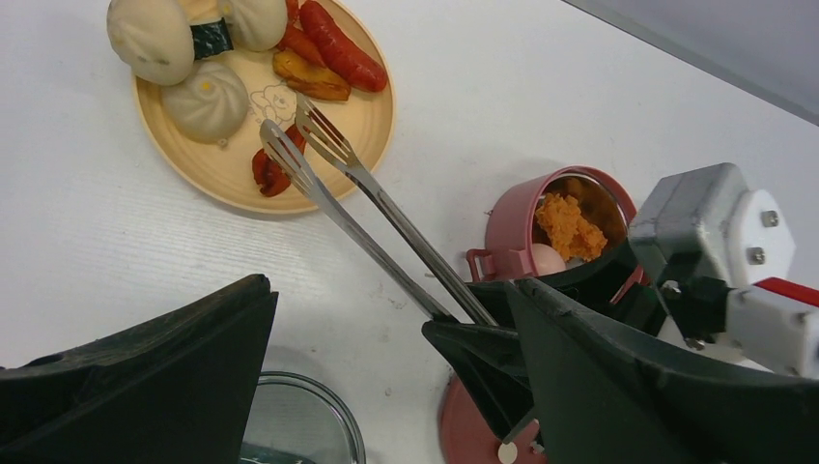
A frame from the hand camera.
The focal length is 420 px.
**Question:** To move the plate at (211, 164) toward the middle of the image, do I slide it left or right?
**Answer:** right

**Question:** Which side of the gripper, from the camera's view, would an incorrect description put the red sausage at (348, 60) on, left or right?
**Answer:** right

